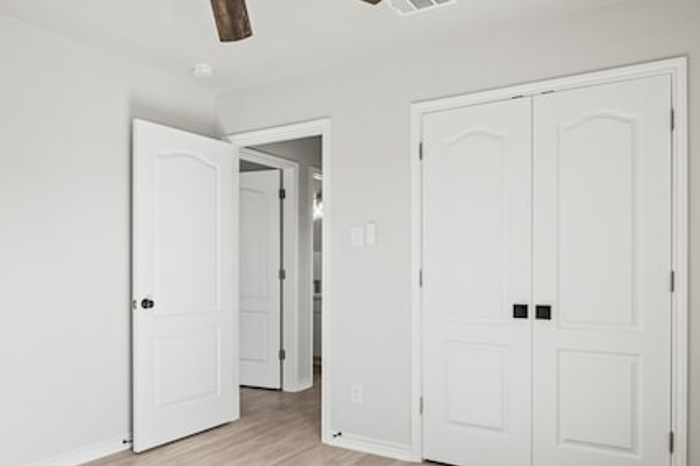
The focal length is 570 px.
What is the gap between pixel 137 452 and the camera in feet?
11.4

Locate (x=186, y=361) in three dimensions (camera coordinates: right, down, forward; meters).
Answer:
(-1.13, 0.89, 3.83)

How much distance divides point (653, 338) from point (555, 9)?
1.75 meters

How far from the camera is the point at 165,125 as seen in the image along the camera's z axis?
394 centimetres

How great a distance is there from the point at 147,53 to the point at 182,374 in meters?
2.13

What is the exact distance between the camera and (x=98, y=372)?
3414 mm

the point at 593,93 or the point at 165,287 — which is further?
the point at 165,287

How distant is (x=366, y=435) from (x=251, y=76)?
2598mm

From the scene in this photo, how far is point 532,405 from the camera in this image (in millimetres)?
3151

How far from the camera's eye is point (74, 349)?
329 cm

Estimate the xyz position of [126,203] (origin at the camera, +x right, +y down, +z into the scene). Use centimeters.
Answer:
(-148, -19, 365)

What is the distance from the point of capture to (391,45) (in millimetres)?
3514

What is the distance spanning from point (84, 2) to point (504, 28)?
227 centimetres

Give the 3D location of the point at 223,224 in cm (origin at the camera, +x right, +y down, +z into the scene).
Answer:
(-95, -6, 415)

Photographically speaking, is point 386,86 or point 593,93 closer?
point 593,93

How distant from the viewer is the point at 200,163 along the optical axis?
3978 millimetres

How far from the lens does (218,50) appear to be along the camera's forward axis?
3.56 m

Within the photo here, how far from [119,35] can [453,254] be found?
7.71 ft

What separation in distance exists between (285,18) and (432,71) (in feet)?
3.18

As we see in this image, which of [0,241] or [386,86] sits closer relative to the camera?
[0,241]

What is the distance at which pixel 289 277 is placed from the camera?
17.7 feet
